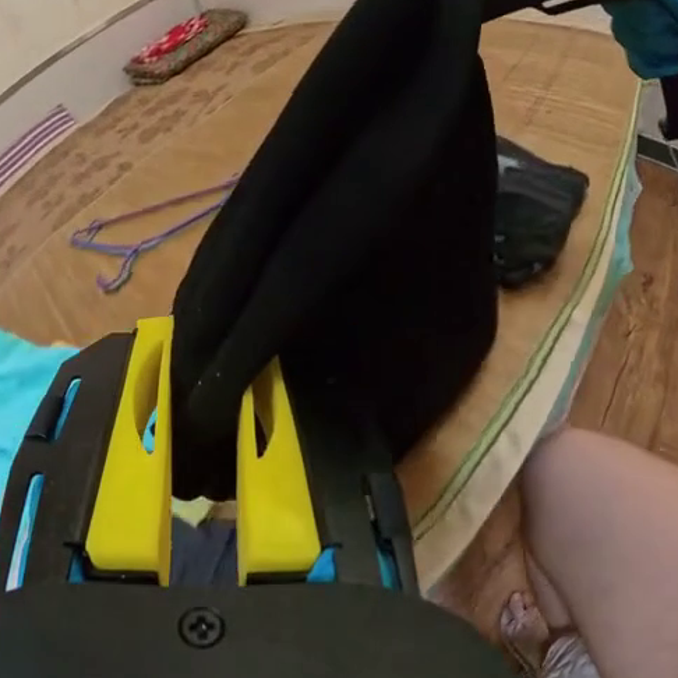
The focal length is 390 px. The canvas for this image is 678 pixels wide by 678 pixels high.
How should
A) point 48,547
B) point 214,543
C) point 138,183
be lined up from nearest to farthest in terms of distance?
point 48,547 → point 214,543 → point 138,183

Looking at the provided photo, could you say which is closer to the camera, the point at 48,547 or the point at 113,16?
the point at 48,547

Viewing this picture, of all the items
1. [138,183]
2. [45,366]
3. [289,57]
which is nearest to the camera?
[45,366]

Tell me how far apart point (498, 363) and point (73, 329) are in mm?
672

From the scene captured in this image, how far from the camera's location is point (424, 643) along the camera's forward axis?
0.169 feet

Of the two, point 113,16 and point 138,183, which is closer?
point 138,183

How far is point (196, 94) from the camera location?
119.4 cm

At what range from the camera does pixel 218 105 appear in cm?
105.8

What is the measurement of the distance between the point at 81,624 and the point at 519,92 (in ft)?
3.211

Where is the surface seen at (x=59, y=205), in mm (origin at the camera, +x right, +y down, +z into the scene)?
(-854, -431, 966)

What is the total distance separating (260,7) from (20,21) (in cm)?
118.3

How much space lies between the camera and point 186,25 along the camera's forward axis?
1.507m

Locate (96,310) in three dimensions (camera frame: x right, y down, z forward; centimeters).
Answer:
(-43.1, -5.2, 61.0)

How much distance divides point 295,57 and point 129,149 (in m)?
0.647

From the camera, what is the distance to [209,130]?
3.103ft

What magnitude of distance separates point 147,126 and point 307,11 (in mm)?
970

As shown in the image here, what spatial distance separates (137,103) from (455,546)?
1864 millimetres

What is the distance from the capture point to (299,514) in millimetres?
72

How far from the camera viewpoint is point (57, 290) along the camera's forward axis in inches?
26.78

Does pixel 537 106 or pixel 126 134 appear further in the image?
pixel 126 134

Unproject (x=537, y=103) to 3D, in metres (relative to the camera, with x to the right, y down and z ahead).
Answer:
(0.434, -0.452, 0.685)

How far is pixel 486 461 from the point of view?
362mm

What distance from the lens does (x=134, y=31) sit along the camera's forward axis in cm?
145.5
